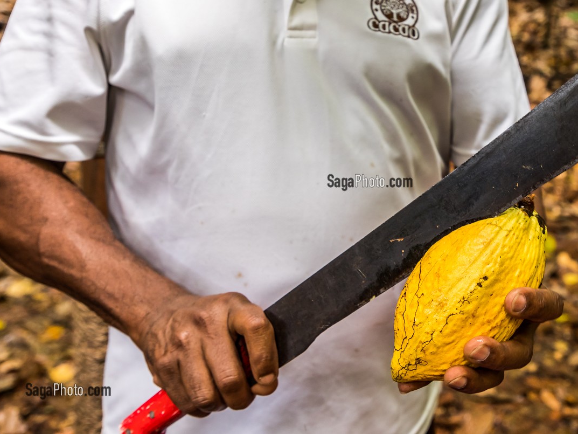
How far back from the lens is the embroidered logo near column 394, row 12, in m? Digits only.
0.883
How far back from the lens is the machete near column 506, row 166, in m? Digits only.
0.769
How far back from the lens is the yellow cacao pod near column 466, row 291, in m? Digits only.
0.752
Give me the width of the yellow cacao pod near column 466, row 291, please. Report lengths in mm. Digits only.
95
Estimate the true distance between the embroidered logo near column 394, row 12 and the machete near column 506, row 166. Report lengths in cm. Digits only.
20.4
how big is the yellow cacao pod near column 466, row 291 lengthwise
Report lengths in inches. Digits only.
6.8
